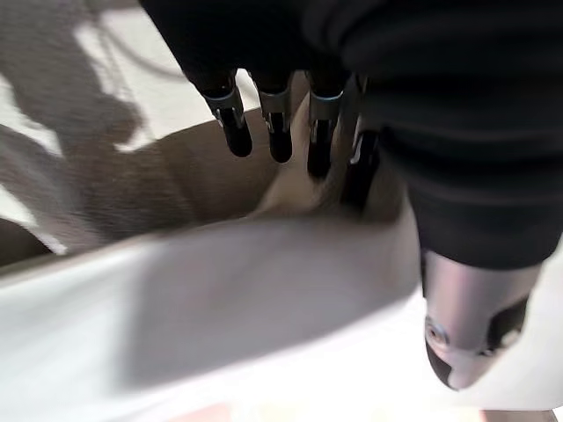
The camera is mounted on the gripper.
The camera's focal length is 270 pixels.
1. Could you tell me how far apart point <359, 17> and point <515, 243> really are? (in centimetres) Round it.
6 cm
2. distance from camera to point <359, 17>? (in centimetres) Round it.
5 cm
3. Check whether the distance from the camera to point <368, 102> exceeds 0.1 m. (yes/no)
no
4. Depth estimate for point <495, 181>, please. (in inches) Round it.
2 in
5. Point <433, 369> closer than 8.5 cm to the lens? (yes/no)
no
